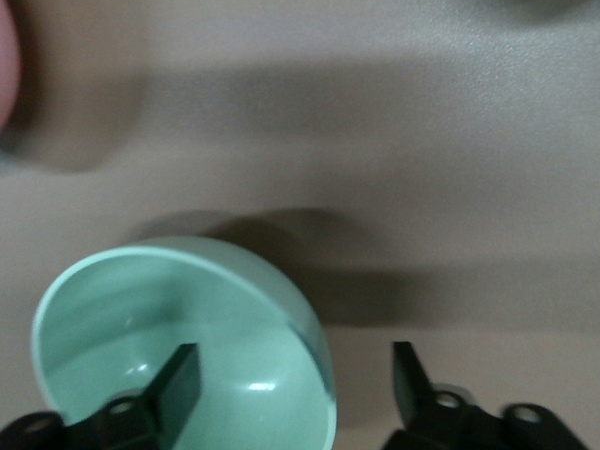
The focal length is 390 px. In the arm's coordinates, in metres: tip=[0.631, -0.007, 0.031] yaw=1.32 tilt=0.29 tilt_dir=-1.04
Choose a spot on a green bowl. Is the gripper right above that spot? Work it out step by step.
Green bowl: pixel (160, 321)
Spot straight below the gripper: (316, 302)
Offset right in the picture: about -0.086 m
Offset up in the picture: about -0.015 m
Picture right, in the arm's axes = (cos(yaw), sin(yaw)) = (cos(1.32), sin(1.32)) = (0.248, 0.969)
Picture up, in the arm's axes = (-sin(yaw), cos(yaw)) = (-0.969, 0.248)
Move = offset right * picture right + offset up * picture up = -0.086 * (0.248, 0.969) + (-0.015) * (-0.969, 0.248) = (-0.007, -0.087) m
New position = tip + move = (0.631, -0.007) + (-0.007, -0.087) = (0.624, -0.094) m
Length of the move = sqrt((-0.007)^2 + (-0.087)^2) = 0.087 m
Lined up (within 0.02 m)? 0.087 >= 0.02, so no
